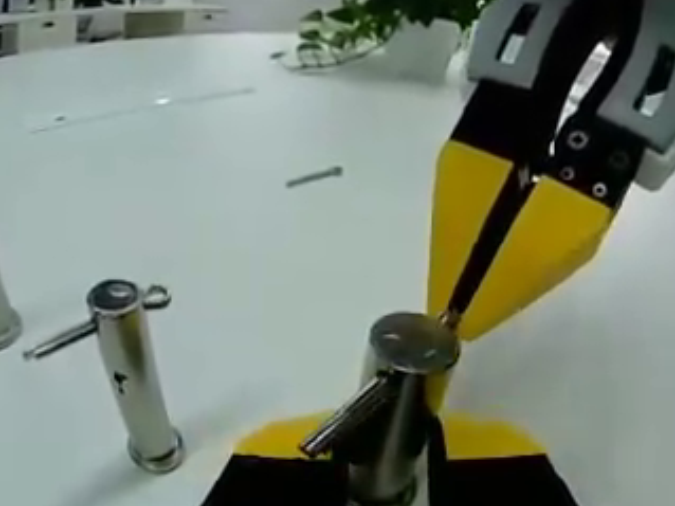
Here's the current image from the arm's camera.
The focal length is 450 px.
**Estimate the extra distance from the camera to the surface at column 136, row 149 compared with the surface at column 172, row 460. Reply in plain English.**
Depth difference is 20.8 centimetres.

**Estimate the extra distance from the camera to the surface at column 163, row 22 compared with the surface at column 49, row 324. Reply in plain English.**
Depth difference is 266.3 centimetres.

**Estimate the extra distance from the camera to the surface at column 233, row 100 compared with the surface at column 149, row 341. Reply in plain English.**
Depth difference is 38.9 centimetres.

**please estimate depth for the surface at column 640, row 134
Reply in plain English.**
The surface at column 640, row 134 sits about 9.1 centimetres away.

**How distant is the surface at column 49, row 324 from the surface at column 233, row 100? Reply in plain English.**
Roughly 39.0 centimetres in a straight line.

